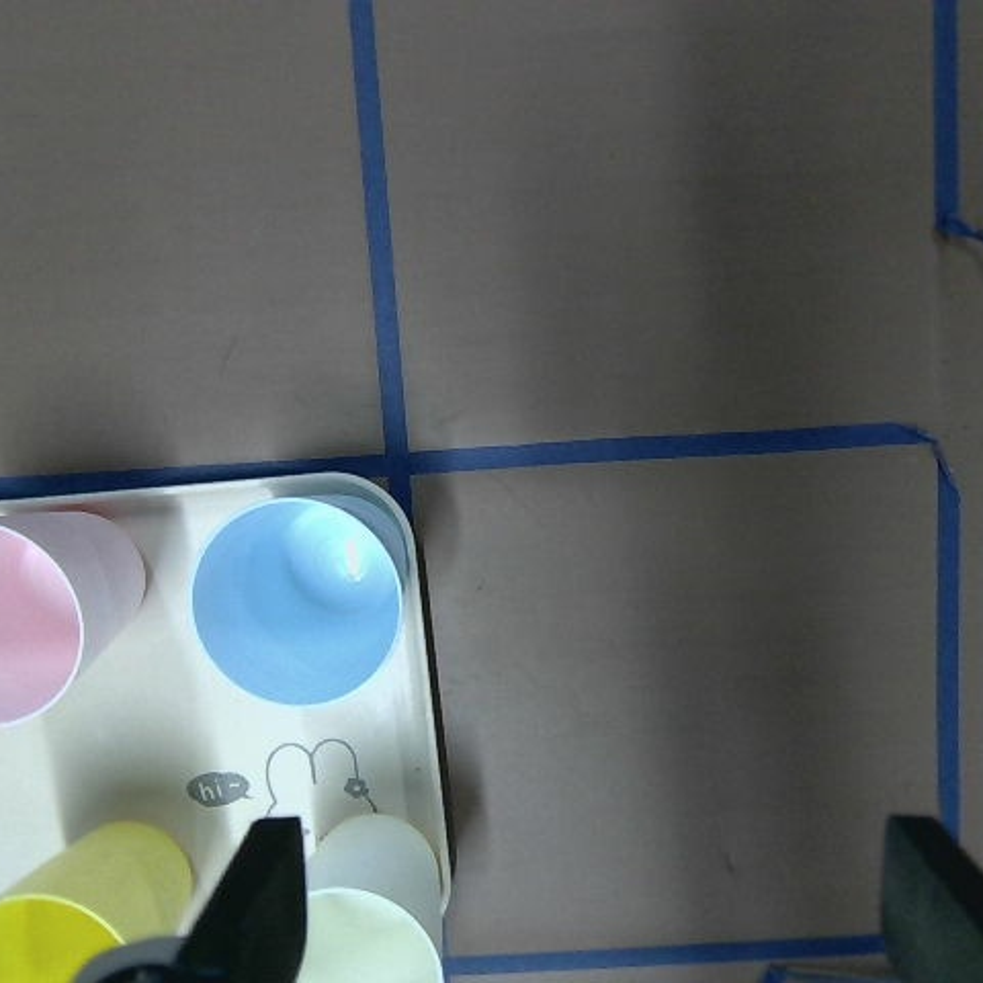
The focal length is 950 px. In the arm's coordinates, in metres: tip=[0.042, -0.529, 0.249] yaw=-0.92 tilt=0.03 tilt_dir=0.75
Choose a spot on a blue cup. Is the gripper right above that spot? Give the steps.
Blue cup: at (293, 584)
Going straight down, the gripper lands at: (564, 573)
Offset right in the picture ≈ -0.119 m
Offset up in the picture ≈ -0.001 m
Picture right, in the arm's axes = (cos(yaw), sin(yaw)) = (cos(-0.92), sin(-0.92)) = (0.606, -0.796)
Picture up, in the arm's axes = (-sin(yaw), cos(yaw)) = (0.796, 0.606)
Move = offset right · picture right + offset up · picture up = -0.119 · (0.606, -0.796) + (-0.001) · (0.796, 0.606) = (-0.073, 0.094) m
New position = tip + move = (0.042, -0.529) + (-0.073, 0.094) = (-0.031, -0.435) m
Length of the move = √((-0.073)² + 0.094²) = 0.119 m
Lined up (within 0.02 m)? 0.119 ≥ 0.02, so no
